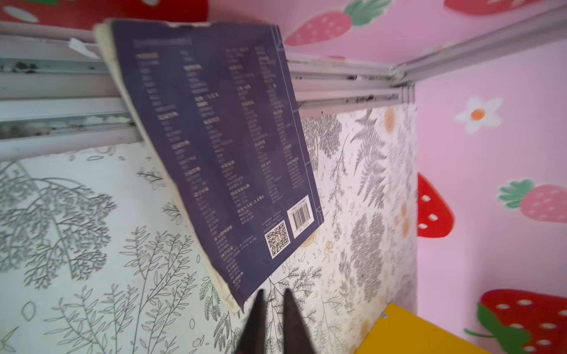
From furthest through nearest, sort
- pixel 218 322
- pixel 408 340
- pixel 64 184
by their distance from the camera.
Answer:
pixel 408 340
pixel 218 322
pixel 64 184

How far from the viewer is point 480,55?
0.332 metres

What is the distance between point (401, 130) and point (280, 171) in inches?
11.69

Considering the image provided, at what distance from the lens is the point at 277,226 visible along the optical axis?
7.23 inches

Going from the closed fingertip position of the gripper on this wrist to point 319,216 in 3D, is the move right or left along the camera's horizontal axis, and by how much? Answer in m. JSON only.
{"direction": "right", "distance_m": 0.051}

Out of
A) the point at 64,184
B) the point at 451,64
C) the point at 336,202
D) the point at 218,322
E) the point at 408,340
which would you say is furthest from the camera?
the point at 451,64

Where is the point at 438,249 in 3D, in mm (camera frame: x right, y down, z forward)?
(386, 141, 468)

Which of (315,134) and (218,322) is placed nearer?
(218,322)

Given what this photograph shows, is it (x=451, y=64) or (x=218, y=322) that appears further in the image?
(x=451, y=64)

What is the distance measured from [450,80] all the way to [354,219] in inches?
13.29

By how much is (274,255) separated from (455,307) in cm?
56.1

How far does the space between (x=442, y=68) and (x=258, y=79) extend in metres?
0.404

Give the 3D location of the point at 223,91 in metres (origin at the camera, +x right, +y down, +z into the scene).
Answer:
(-0.037, -0.062, 0.139)

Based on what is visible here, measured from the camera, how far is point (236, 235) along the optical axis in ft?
0.505

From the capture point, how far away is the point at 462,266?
44.1 centimetres

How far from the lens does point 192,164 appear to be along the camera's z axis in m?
0.127

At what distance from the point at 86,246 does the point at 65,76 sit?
0.093 m

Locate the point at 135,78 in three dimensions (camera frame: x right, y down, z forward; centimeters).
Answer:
(-7.3, -5.3, 10.3)

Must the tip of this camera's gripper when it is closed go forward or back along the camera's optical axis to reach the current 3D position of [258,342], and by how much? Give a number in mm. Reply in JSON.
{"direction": "back", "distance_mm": 32}

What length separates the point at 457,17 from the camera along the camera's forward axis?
8.68 inches

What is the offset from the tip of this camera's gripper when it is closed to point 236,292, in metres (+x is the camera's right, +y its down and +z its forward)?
(-0.030, 0.028, 0.062)

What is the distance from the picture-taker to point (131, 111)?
0.104m

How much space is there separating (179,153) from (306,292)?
7.82 inches

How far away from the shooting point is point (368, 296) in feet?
1.082

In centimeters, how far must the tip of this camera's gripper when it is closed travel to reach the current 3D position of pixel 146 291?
9.2

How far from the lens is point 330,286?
26.0 centimetres

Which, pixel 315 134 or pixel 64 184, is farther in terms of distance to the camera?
pixel 315 134
